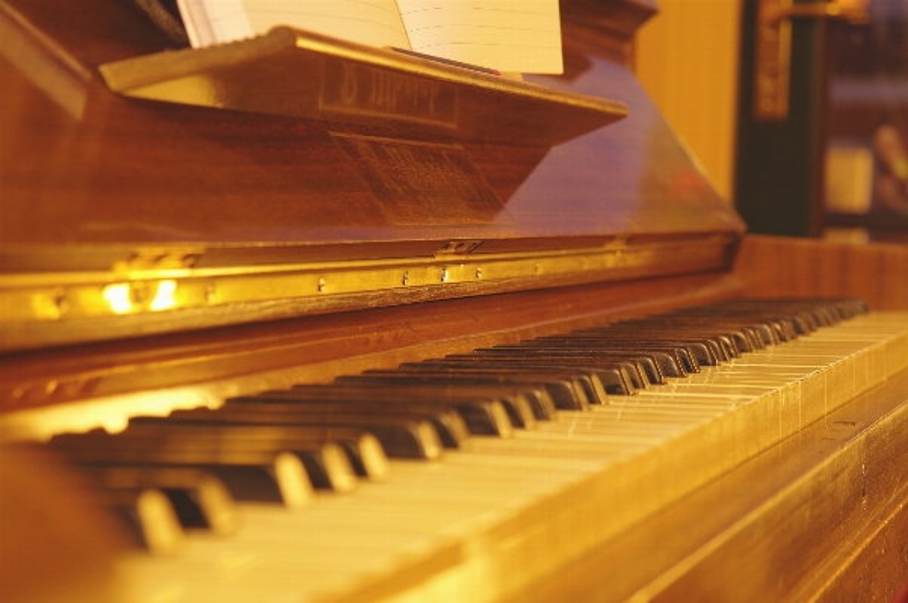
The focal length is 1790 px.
Report the depth value at the black piano key located at (333, 426). Tell me briefly. -> 17.8 in.
Can you tell how far pixel (670, 451) is from the camera? Tell me briefly. -> Approximately 19.1 in.
Give the depth of pixel (118, 165) relative to the camera. Tell me briefly. -> 19.8 in or so.
